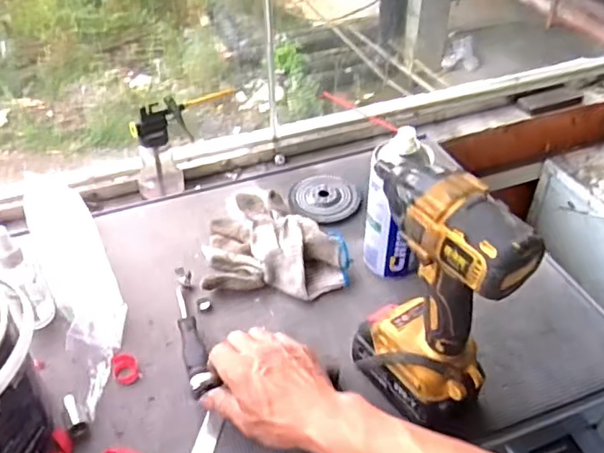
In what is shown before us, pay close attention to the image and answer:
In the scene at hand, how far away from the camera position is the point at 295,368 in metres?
0.493

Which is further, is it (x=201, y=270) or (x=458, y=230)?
(x=201, y=270)

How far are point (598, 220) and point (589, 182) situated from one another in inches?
2.64

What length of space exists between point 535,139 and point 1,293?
87.9 centimetres

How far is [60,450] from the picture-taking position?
1.712ft

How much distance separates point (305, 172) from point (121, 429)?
0.447 meters

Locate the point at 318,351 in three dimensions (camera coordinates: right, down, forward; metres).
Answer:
(0.018, 0.132, 0.605)

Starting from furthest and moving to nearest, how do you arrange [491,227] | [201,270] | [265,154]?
[265,154] > [201,270] > [491,227]

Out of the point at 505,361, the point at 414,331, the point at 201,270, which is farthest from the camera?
the point at 201,270

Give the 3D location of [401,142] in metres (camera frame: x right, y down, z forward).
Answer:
(0.099, -0.084, 0.575)

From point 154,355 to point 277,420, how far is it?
0.650ft

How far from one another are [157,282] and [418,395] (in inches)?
13.16

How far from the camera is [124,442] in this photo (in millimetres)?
534

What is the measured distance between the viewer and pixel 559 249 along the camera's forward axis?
105.6 centimetres

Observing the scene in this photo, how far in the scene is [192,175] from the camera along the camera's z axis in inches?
34.75

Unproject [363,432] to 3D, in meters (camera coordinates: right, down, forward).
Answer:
(0.046, 0.154, 0.431)

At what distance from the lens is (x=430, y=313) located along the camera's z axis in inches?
19.08

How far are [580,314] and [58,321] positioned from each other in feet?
1.884

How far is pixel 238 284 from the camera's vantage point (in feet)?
2.207

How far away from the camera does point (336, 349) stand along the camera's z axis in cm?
60.5

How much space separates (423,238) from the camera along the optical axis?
42.0cm

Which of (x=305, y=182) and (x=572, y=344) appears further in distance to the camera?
(x=305, y=182)

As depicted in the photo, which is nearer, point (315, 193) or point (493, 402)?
point (493, 402)
